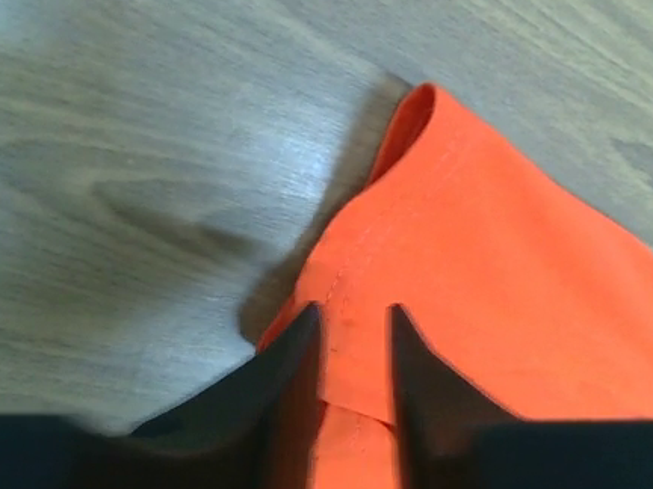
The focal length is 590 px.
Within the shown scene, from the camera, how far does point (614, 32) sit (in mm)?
206

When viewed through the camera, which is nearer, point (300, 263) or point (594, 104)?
point (300, 263)

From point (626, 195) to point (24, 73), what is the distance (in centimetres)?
21.1

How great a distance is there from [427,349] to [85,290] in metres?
0.092

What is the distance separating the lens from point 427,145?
0.567ft

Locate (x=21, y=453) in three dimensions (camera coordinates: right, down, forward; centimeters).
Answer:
(-1.7, 1.2, 3.4)

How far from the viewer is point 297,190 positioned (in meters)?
0.171

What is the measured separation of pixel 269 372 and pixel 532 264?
13.6 cm

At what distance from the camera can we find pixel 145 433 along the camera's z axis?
73 mm

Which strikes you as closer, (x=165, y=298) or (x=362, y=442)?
(x=165, y=298)

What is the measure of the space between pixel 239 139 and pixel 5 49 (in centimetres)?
5.6

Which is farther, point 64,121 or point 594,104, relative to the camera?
point 594,104

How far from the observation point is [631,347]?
0.799 ft

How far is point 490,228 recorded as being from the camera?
193mm

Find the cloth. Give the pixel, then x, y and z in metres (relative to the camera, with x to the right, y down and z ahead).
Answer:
[525,279], at (0.072, 0.013, 0.208)

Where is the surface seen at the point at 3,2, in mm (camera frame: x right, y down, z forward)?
(-69, -52, 133)

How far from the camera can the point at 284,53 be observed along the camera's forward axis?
0.160 m

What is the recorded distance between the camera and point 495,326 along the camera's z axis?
0.208 metres
